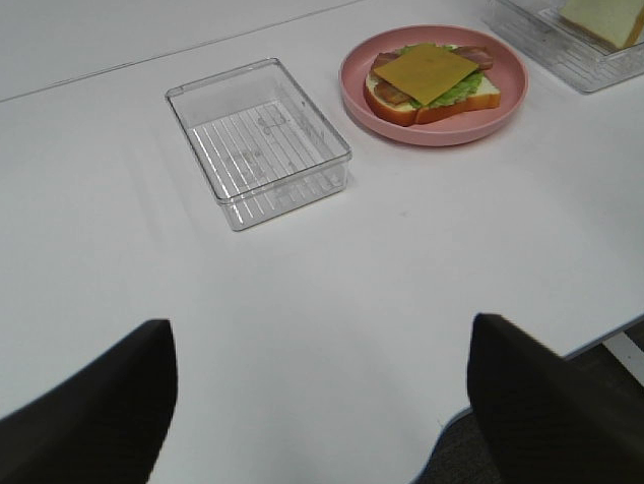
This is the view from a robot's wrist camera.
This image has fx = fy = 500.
camera-to-pixel (371, 122) distance: 21.0 inches
farther from lens, pixel (87, 107) or pixel (603, 288): pixel (87, 107)
pixel (198, 239) distance to camera: 18.5 inches
closer to viewer pixel (157, 374) vs pixel (574, 438): pixel (574, 438)
pixel (18, 282) depth from viewpoint: 17.6 inches
true distance pixel (157, 374) to pixel (371, 122): 18.2 inches
pixel (603, 288) / pixel (574, 438) distance: 15.3 inches
distance pixel (18, 282) to pixel (198, 239): 6.2 inches
